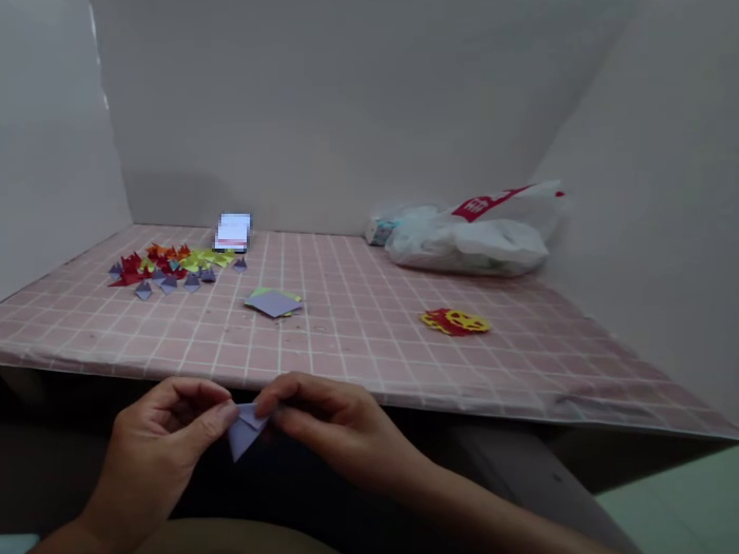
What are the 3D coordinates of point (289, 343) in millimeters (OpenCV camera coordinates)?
(-100, 119, 434)

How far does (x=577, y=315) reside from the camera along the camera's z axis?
2.342 ft

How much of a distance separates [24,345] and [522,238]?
0.826 metres

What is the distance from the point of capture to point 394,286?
68.6 centimetres

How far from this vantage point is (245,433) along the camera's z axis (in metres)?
0.204

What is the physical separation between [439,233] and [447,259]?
0.069m

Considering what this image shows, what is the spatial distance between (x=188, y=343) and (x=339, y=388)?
0.850ft

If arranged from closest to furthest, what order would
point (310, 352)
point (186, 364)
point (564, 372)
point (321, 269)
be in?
point (186, 364), point (310, 352), point (564, 372), point (321, 269)

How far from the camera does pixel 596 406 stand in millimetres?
476

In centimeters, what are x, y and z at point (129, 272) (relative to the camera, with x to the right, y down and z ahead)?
(-41.6, -2.0, 49.4)

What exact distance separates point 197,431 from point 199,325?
0.899 feet

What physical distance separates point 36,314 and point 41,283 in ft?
0.451

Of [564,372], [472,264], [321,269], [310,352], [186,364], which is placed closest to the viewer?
[186,364]

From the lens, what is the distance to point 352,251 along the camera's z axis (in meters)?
0.829

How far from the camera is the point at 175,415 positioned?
197 mm

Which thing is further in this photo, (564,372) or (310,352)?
(564,372)

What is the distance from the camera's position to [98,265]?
0.505 metres

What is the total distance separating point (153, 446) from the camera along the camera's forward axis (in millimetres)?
154

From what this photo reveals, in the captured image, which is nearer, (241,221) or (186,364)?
(186,364)

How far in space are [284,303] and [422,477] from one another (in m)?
0.360

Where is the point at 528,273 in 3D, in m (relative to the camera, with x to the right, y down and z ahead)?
(0.289, -0.003, 0.852)

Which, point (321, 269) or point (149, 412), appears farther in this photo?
point (321, 269)

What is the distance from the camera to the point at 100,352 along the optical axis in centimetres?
31.1
